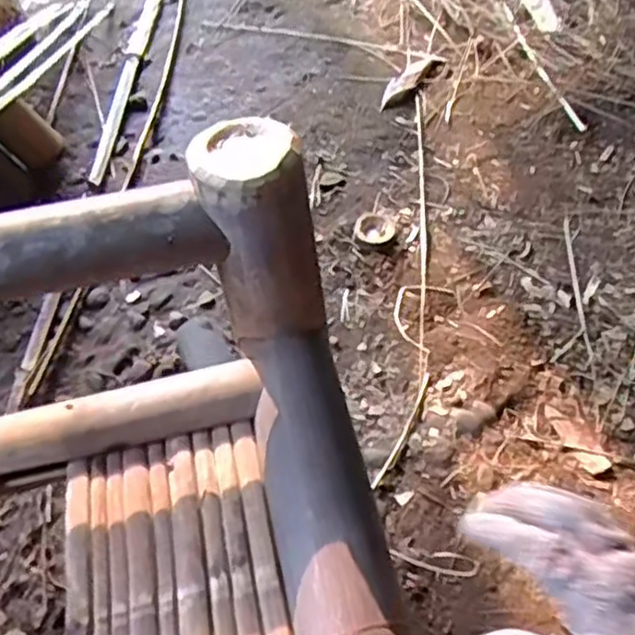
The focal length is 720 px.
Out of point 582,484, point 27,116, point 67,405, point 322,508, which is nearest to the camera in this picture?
point 322,508

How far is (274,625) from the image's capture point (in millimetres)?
449

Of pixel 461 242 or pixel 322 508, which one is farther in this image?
pixel 461 242

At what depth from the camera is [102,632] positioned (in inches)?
17.93

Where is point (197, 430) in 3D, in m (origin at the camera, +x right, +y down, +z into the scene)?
(-0.090, 0.086, 0.548)

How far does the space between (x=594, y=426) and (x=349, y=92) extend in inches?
29.96

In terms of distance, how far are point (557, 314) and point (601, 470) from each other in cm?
24.0

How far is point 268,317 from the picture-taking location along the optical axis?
543 millimetres

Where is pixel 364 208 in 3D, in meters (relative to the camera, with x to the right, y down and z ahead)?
(0.077, -0.176, 1.160)

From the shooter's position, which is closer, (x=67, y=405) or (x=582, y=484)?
(x=67, y=405)

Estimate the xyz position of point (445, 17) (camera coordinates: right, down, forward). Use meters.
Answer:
(0.253, -0.591, 1.402)

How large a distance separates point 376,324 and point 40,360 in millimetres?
450

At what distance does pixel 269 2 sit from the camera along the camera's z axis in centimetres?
152.8

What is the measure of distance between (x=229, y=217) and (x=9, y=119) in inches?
33.74

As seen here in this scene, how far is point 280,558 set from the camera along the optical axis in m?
0.477

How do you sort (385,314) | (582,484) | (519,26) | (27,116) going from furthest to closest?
(519,26) → (27,116) → (385,314) → (582,484)

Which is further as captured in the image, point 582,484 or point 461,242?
point 461,242

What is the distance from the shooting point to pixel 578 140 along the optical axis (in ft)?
3.915

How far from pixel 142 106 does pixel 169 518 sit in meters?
0.998

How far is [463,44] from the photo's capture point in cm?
135.1

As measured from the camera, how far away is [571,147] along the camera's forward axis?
3.898ft

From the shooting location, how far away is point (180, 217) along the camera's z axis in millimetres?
486

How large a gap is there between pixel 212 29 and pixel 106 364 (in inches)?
32.98
